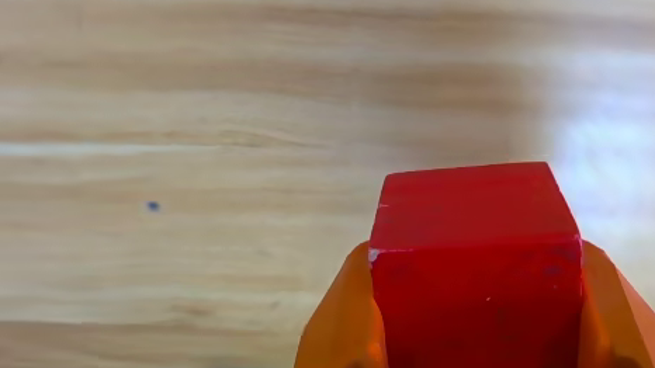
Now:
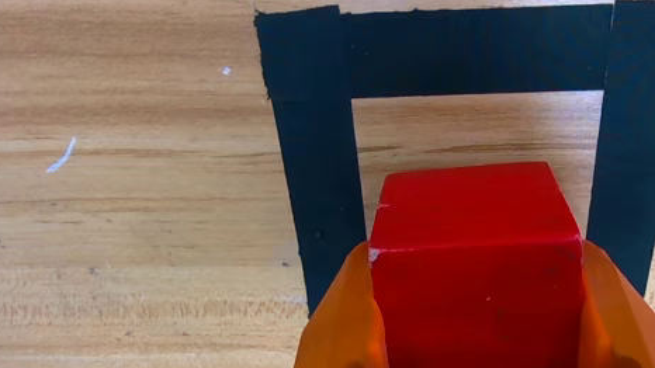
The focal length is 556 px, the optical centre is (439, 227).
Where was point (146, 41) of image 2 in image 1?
out of view
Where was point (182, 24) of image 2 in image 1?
hidden
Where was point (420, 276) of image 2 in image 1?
moved
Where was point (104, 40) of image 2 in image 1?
hidden
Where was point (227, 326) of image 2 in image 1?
out of view
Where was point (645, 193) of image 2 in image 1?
out of view
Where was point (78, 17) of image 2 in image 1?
hidden
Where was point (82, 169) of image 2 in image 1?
out of view
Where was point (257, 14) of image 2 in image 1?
hidden
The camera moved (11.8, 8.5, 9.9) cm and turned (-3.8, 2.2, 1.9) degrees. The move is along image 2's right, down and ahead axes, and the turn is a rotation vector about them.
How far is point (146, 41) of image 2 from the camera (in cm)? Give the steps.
Same point in image 1: out of view, so can't triangulate
Estimated depth ~ 13.1 cm
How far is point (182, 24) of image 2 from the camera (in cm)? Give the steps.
Same point in image 1: hidden, so can't triangulate
Estimated depth ~ 12.9 cm
